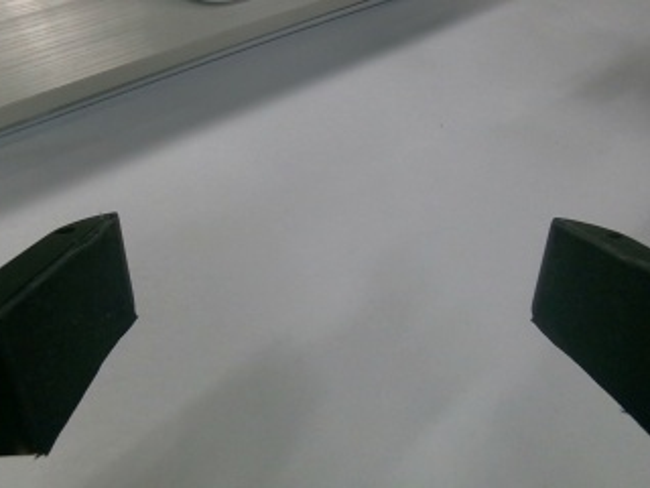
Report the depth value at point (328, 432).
The camera sees point (328, 432) at a depth of 13.4 cm.
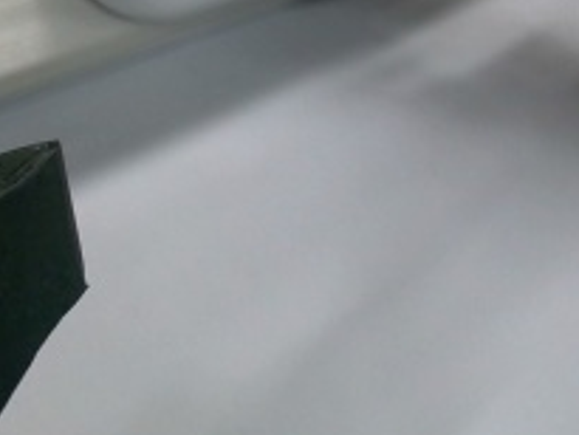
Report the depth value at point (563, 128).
The camera sees point (563, 128) at a depth of 24.0 cm.
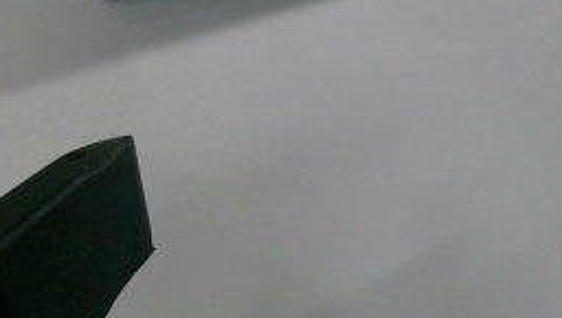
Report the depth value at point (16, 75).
The camera sees point (16, 75) at a depth of 21.7 cm.
